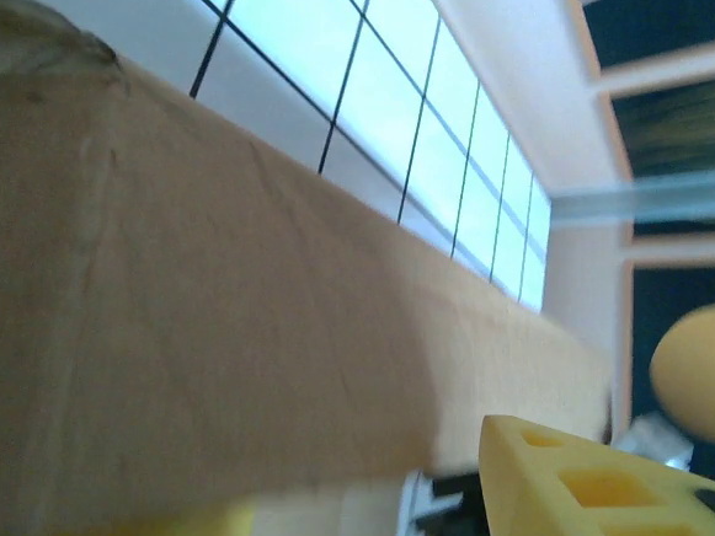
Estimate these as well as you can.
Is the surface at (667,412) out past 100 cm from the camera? No.
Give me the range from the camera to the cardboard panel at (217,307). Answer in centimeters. 7.0 cm.
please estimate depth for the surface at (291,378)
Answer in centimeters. 7.8 cm.
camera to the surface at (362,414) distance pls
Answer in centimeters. 9.0 cm.
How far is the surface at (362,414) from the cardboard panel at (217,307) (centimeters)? 3.6 cm.
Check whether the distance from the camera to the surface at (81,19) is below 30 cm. Yes.
